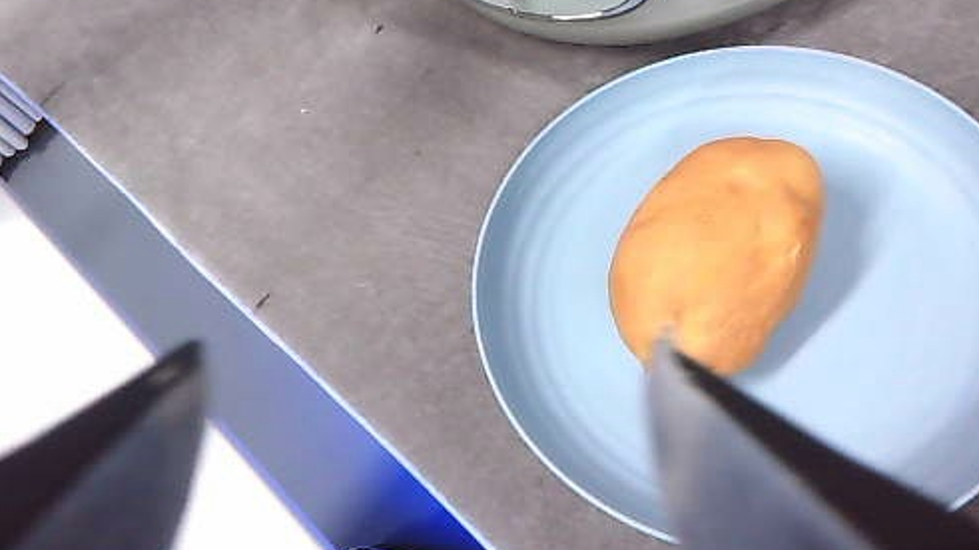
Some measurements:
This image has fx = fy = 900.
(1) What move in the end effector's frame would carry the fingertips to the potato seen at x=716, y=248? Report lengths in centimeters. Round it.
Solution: 9 cm right / 5 cm down / 15 cm forward.
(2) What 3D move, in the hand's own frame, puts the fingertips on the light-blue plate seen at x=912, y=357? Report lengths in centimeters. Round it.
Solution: 17 cm right / 9 cm down / 15 cm forward.
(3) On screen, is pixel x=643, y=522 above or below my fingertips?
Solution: Below.
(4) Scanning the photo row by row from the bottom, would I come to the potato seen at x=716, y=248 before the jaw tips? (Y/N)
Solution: N.
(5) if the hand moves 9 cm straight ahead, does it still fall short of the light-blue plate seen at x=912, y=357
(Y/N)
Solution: Y.
